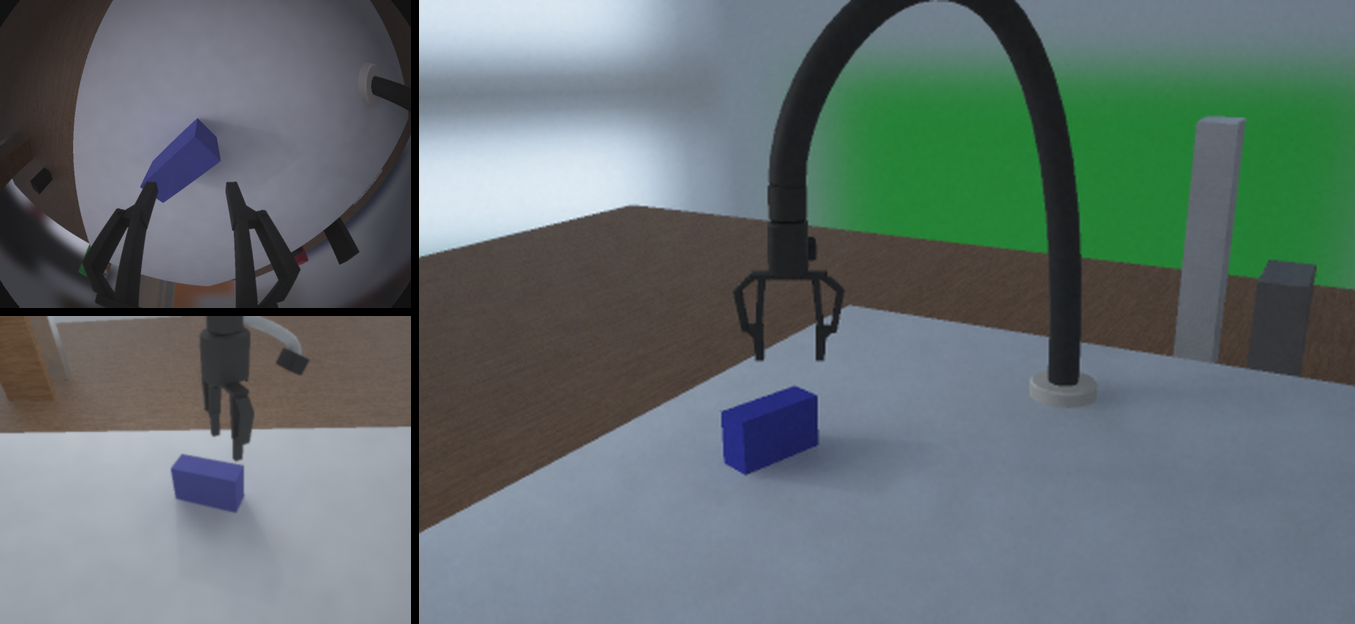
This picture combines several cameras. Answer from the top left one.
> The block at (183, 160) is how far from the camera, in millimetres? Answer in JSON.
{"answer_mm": 166}
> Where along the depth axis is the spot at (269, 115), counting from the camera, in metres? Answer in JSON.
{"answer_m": 0.203}
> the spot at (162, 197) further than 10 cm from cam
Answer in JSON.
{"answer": true}
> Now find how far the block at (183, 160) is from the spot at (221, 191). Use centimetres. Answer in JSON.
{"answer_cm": 14.0}
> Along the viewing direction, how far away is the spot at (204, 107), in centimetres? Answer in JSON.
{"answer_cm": 19.8}
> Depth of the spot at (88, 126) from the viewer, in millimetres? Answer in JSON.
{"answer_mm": 205}
